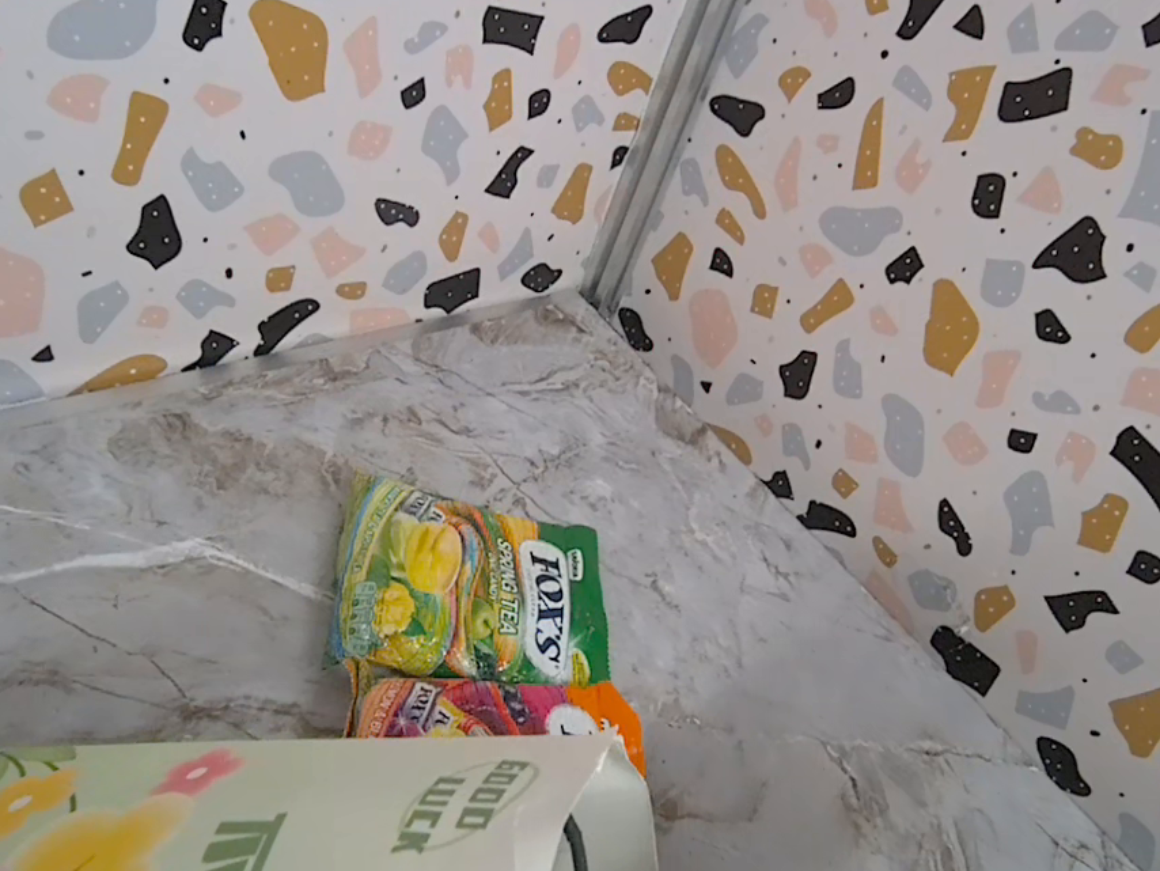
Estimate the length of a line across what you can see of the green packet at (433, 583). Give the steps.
Real size ≈ 16.1 cm
Edges: (337, 565), (604, 615)
Apparent size = sqrt((604 - 337)^2 + (615 - 565)^2) = 272 px
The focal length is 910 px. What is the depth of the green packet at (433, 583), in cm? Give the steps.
Distance = focal length * real size / apparent size = 910 * 16.1 / 272 = 53.9 cm
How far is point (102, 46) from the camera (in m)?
0.441
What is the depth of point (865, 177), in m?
0.662
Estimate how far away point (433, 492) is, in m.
0.590
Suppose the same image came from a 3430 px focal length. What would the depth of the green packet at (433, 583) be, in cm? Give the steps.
Distance = focal length * real size / apparent size = 3430 * 16.1 / 272 = 203.0 cm
